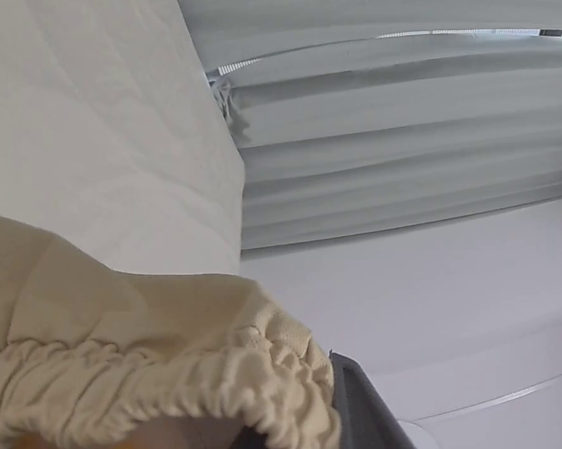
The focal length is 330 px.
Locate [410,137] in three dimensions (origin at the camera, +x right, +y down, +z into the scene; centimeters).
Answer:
(62.8, -41.9, 146.4)

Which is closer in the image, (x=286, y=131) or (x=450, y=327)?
(x=286, y=131)

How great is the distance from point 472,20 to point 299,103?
30.68 inches

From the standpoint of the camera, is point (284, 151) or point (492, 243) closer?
point (284, 151)

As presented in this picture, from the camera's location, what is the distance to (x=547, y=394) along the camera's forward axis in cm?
184.2

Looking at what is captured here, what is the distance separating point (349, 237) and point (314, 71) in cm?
123.1

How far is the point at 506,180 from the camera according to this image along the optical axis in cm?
172.7

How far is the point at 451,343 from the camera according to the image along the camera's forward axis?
182.2 centimetres

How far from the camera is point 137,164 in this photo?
64.5cm

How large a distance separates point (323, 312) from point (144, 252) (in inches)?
62.06

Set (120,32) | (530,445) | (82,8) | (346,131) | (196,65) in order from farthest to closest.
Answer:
(530,445), (346,131), (196,65), (120,32), (82,8)

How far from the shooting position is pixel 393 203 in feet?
6.040

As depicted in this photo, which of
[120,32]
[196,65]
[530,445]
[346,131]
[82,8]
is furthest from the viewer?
[530,445]

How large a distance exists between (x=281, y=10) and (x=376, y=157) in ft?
2.825

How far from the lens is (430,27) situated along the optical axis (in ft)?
3.314

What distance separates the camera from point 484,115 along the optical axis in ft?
4.302

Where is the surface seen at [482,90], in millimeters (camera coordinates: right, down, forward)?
(881, -578, 1191)

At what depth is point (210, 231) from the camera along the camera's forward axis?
103.7 centimetres

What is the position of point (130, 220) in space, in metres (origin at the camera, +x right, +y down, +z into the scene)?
(-0.287, -0.003, 0.597)

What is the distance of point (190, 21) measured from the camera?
1014 millimetres

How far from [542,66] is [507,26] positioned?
0.298 metres

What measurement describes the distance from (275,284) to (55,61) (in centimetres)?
185.0

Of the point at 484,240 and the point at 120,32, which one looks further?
the point at 484,240
